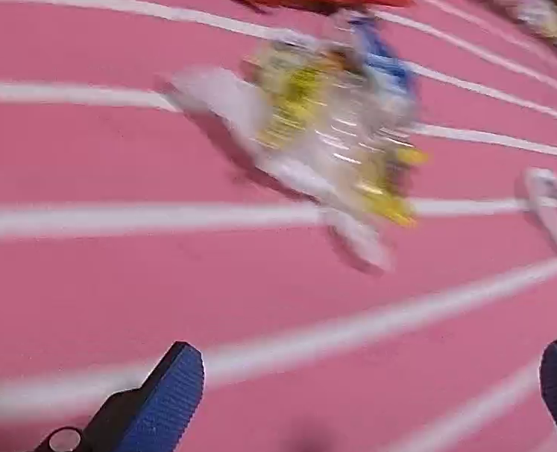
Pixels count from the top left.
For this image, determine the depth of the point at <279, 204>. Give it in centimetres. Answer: approx. 22.8 cm
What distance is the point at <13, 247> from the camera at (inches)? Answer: approx. 6.1 in
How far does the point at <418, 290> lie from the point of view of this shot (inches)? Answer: approx. 9.7 in
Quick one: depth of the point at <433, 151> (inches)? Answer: approx. 12.5 in
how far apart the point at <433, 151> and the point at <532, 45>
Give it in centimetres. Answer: approx. 45.6 cm
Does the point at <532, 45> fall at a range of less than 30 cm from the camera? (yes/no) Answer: no
